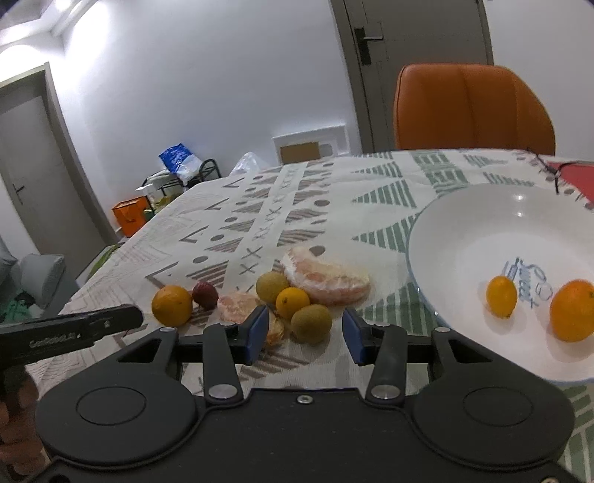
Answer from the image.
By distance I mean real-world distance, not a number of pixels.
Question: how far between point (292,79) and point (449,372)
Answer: 171.7 cm

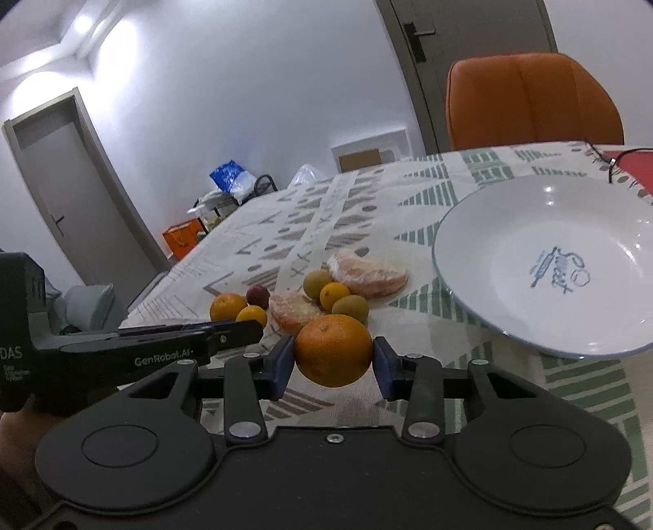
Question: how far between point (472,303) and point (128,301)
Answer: 287.7 cm

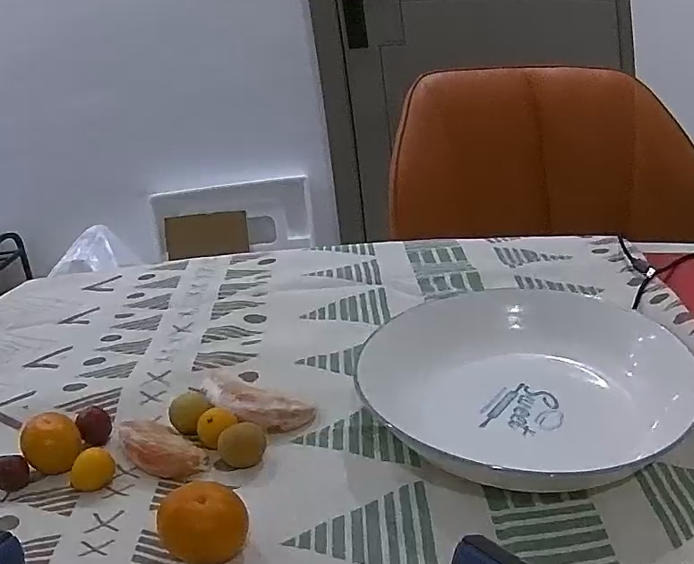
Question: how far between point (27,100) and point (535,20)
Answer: 149.5 cm

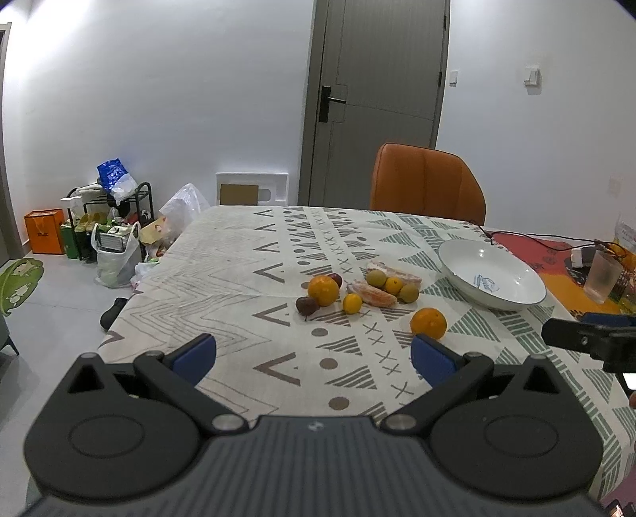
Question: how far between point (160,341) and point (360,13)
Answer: 200.7 cm

